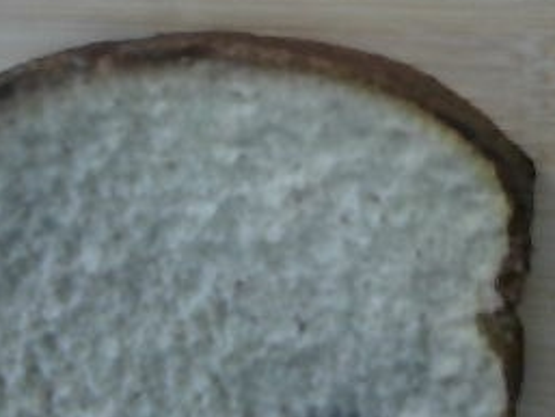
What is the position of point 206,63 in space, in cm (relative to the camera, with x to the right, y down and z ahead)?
(-1.0, -2.0, 13.5)

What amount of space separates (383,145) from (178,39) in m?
0.033

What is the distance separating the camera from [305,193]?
13.7cm

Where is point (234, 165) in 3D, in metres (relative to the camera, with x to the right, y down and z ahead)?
(-0.006, -0.006, 0.138)

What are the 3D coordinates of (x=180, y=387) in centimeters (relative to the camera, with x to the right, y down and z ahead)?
(-1.4, 2.6, 15.0)

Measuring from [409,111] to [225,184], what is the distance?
2.7 cm

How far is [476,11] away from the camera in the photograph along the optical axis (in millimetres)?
142

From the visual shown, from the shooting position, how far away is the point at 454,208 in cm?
13.3

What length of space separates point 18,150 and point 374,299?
54mm

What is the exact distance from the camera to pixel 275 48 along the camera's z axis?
13.5 centimetres

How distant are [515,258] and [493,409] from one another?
0.072ft

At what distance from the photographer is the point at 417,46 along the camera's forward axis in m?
0.145

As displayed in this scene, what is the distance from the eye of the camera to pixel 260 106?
0.135 m

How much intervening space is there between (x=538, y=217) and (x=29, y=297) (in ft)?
0.250

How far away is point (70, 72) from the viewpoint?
0.140 meters

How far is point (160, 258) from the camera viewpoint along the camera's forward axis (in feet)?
0.476

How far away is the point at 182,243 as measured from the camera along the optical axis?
14.4cm
